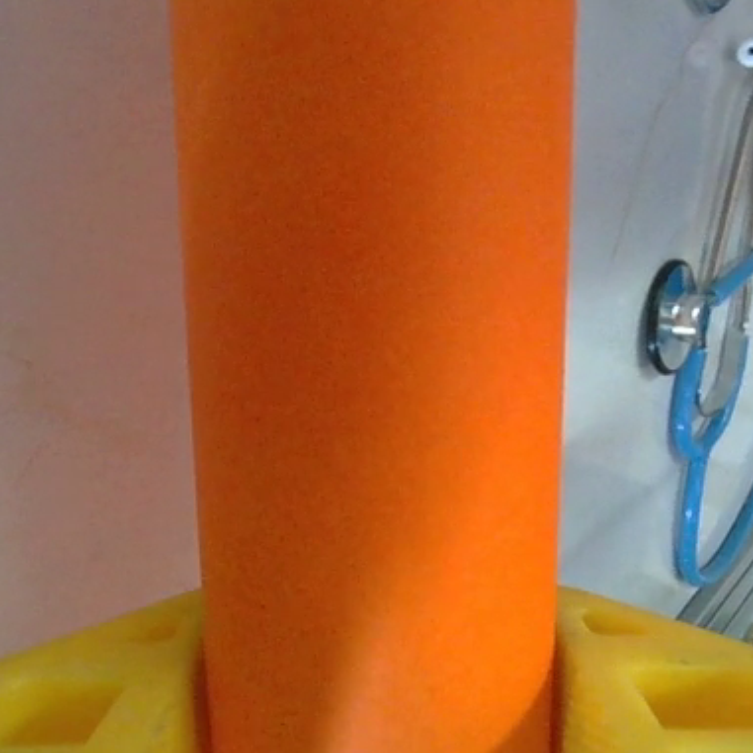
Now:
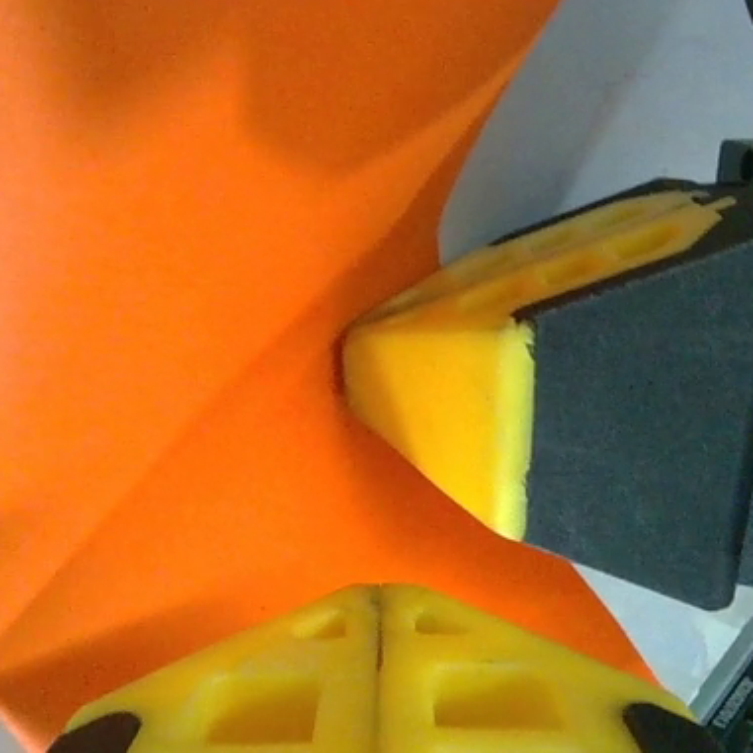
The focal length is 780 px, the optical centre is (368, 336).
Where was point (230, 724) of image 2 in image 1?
on the gripper
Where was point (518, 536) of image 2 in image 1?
moved
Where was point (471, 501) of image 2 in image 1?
moved
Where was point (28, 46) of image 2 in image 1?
out of view
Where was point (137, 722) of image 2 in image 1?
on the gripper
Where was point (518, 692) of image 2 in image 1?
on the gripper
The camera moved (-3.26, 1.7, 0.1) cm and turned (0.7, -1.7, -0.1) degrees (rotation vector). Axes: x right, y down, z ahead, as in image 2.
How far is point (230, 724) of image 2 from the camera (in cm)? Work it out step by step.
Same point in image 1: it moves with the camera, so can't triangulate
Depth by eye ≈ 7.1 cm
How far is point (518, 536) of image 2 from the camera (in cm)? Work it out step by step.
Same point in image 1: it moved, so can't triangulate
Depth by eye ≈ 11.7 cm
